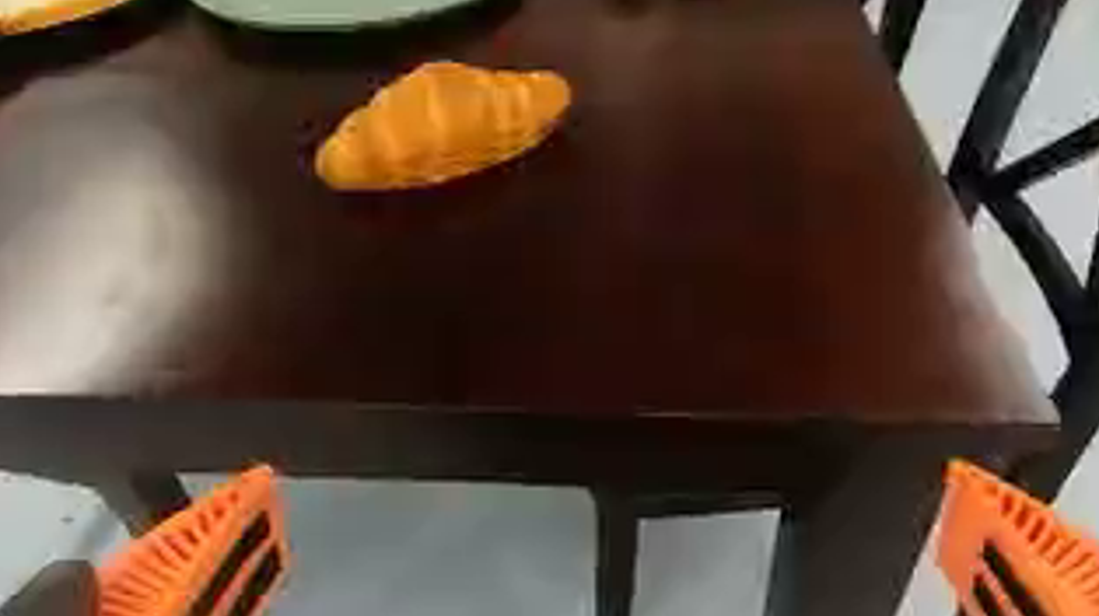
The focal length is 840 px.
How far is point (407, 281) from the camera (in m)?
0.371
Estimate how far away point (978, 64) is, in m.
2.133
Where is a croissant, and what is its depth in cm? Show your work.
Location: (449, 120)
Endpoints: (317, 162), (560, 81)
Apparent span = √((560 − 317)² + (162 − 81)²) = 256 px
Physical span ≈ 13.6 cm
Distance = focal length × physical span ÷ apparent span = 840 × 13.6 ÷ 256 = 44.6 cm
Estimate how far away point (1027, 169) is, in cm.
81.1
